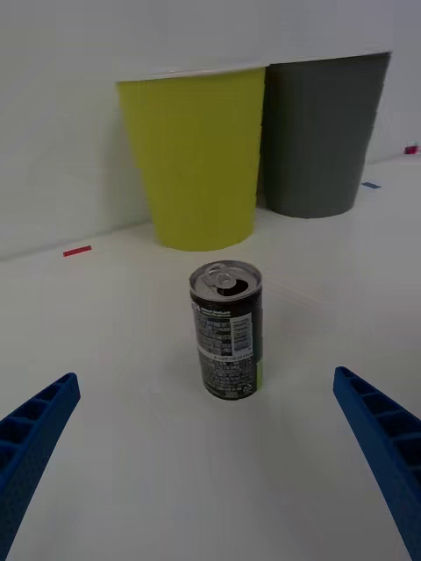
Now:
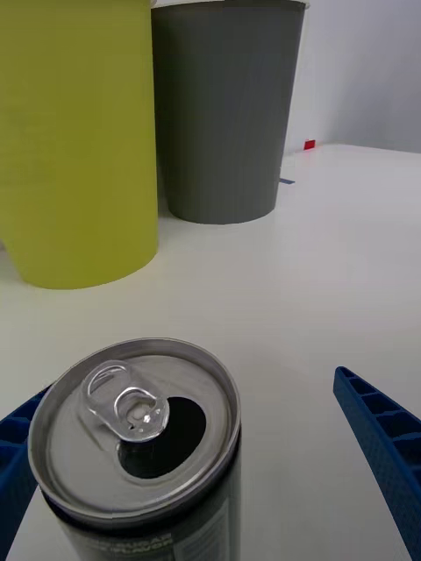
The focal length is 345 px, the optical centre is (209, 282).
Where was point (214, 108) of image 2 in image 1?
[306, 132]
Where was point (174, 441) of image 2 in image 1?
[235, 289]
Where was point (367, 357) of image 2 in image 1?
[374, 313]
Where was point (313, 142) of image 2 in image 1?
[414, 148]
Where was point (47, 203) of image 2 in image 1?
[187, 195]
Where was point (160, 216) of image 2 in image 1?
[259, 207]
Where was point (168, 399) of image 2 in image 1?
[236, 279]
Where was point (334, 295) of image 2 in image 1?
[371, 276]
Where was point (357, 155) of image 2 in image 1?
out of view
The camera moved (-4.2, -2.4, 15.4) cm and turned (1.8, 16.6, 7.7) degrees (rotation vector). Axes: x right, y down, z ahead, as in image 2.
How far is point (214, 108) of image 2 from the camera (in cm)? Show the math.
Match in image 1: (306, 132)
Lens distortion: small
With the camera's turn undone = (306, 132) rotated by (-1.8, -16.6, -7.7) degrees = (184, 144)
Disparity in y = 144 - 108 = 36 px
Pixels from centre = 144 - 282 = -138 px
Depth = (focal length * move down - pixels from centre * move ahead) / disparity = (345 * (-2.4) - (-138) * 15.4) / 36 = (-828 - (-2125.2)) / 36 = 1297.2 / 36 = 36.0 cm
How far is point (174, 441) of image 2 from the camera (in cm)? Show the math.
Match in image 1: (235, 289)
Lens distortion: small
With the camera's turn undone = (235, 289) rotated by (-1.8, -16.6, -7.7) degrees = (136, 303)
Disparity in y = 303 - 441 = -138 px
Pixels from centre = 303 - 282 = 21 px
Depth = (focal length * move down - pixels from centre * move ahead) / disparity = (345 * (-2.4) - 21 * 15.4) / (-138) = (-828 - 323.4) / (-138) = -1151.4 / (-138) = 8.3 cm
